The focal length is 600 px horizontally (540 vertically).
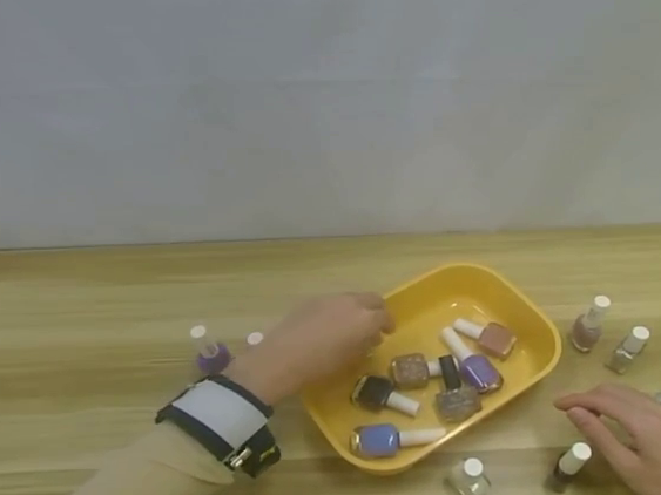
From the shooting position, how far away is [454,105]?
2.007 feet

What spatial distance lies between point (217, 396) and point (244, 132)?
1.098 ft

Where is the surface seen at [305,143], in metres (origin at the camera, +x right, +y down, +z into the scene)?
(-0.026, -0.124, 0.654)

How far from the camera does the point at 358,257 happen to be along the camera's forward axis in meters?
0.703

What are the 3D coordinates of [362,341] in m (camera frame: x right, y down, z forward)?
(0.027, 0.086, 0.493)

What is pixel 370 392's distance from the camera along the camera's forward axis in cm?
59.0

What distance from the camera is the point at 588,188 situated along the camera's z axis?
2.221ft

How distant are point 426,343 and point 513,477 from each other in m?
0.163

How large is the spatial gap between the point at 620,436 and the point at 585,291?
23.2 cm

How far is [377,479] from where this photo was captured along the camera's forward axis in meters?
0.542

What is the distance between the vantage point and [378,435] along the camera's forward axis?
0.555m

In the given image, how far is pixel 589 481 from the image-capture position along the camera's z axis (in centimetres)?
51.6

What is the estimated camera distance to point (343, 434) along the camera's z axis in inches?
22.10

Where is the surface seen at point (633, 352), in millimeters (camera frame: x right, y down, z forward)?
(297, 115, 559)

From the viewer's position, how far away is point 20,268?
2.456 ft

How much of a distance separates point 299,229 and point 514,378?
1.028ft

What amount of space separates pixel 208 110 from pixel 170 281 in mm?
218
